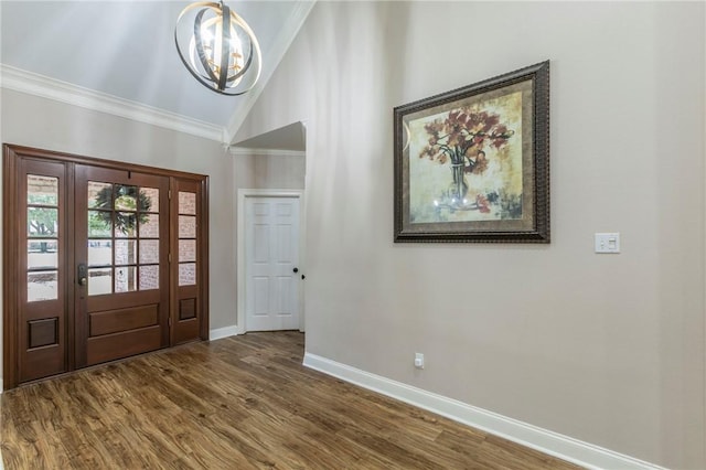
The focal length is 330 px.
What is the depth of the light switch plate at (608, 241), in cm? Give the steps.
Opposite edges: (594, 243), (620, 243)
Actual span ≈ 15.1 cm
Apparent span = 620 - 594 = 26 px
Depth = focal length * actual span / apparent span = 330 * 15.1 / 26 = 191.7 cm
